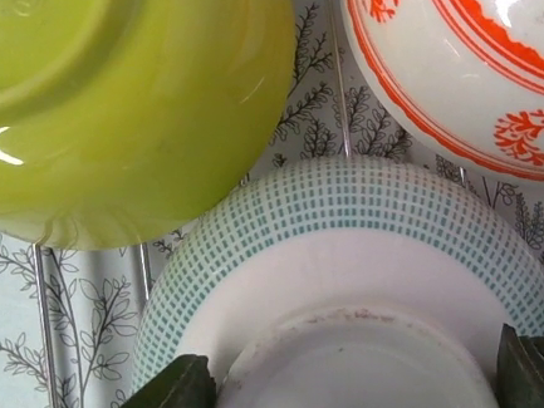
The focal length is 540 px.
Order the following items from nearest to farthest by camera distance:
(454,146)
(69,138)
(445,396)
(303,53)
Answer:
(445,396)
(69,138)
(454,146)
(303,53)

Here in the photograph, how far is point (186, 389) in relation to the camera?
0.276 ft

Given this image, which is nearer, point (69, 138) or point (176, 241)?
point (69, 138)

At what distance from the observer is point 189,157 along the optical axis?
123 mm

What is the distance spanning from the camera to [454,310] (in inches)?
3.79

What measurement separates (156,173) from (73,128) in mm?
19

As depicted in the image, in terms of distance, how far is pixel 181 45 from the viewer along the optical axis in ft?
0.356

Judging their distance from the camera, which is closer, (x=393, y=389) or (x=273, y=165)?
(x=393, y=389)

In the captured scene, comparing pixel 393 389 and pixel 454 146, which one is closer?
pixel 393 389

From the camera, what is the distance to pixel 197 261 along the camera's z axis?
11.4 centimetres

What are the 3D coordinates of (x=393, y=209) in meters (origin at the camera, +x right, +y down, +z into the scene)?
(0.025, 0.001, 0.109)

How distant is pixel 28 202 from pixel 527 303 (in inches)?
4.08

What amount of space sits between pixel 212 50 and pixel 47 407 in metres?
0.135

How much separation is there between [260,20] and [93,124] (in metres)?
0.046

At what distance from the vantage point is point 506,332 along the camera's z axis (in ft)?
0.292

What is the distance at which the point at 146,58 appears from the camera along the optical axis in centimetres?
10.7

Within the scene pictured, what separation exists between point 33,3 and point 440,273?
9.3 centimetres

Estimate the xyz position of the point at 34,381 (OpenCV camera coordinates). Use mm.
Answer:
(-76, 57, 186)

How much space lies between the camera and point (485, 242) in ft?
0.352

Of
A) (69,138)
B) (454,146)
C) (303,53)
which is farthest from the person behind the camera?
(303,53)

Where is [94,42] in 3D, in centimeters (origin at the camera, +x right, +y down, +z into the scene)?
(-3.2, -3.0, 10.3)

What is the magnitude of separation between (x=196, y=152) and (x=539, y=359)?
0.081 meters

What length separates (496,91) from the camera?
0.108m
